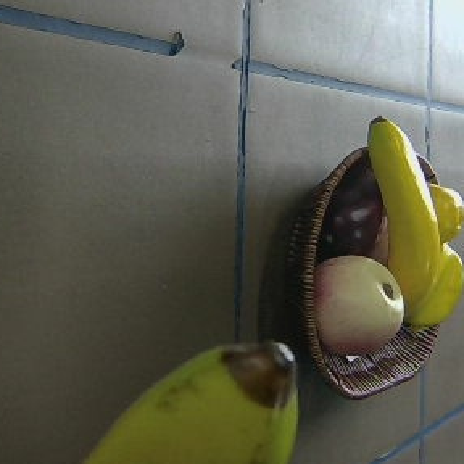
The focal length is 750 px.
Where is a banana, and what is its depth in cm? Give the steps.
Location: (414, 244)
Edges: (391, 121), (422, 297)
Apparent size = sqrt((422 - 391)**2 + (297 - 121)**2) = 179 px
Real size ~ 15.8 cm
Depth = focal length * real size / apparent size = 750 * 15.8 / 179 = 66.2 cm
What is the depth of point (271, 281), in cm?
64.3
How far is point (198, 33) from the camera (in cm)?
57.0
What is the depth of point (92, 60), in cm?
48.6
